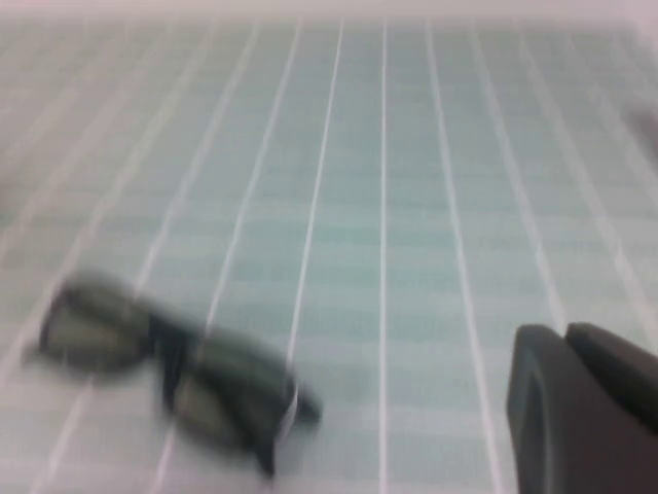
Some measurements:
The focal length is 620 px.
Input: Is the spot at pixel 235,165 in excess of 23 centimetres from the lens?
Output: Yes.
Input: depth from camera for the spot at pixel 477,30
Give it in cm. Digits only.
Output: 72.1
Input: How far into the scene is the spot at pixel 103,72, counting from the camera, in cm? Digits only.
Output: 61.1
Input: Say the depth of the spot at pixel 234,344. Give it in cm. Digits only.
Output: 31.8
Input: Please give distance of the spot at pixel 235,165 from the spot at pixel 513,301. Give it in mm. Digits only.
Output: 231
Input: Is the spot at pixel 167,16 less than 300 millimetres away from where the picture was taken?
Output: No.
